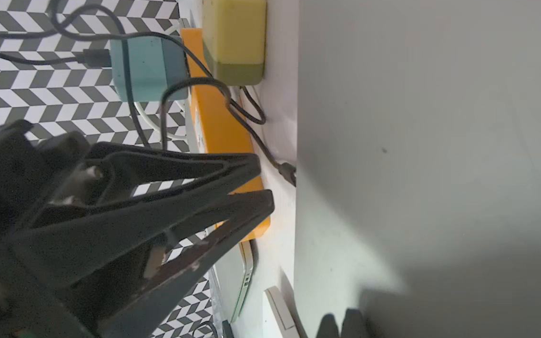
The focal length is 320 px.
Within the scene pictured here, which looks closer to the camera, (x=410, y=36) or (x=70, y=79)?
(x=410, y=36)

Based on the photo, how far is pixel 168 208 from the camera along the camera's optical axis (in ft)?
0.45

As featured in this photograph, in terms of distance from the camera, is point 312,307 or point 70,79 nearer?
point 312,307

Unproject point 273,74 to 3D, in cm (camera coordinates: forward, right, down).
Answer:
(15.4, 0.2, -4.3)

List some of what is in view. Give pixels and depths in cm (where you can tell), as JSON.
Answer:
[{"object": "yellow adapter", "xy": [235, 30], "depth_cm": 15.5}, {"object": "orange power strip", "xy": [215, 131]}]

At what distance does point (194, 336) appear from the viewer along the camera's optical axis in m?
0.87

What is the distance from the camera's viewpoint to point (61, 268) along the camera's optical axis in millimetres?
127

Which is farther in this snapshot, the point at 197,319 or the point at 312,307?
the point at 197,319

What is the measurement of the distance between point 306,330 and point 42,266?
0.10 metres

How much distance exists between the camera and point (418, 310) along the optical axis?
0.08 metres

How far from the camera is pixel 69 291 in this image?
0.14 metres

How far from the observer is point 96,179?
165 mm

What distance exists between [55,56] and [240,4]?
525 mm

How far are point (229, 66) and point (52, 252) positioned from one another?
0.10 m

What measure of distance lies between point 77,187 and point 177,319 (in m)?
0.76

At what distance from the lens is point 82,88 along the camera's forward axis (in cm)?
57.3

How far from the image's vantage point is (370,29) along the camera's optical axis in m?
0.07

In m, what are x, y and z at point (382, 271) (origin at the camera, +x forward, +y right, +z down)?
(0.088, 0.032, 0.026)
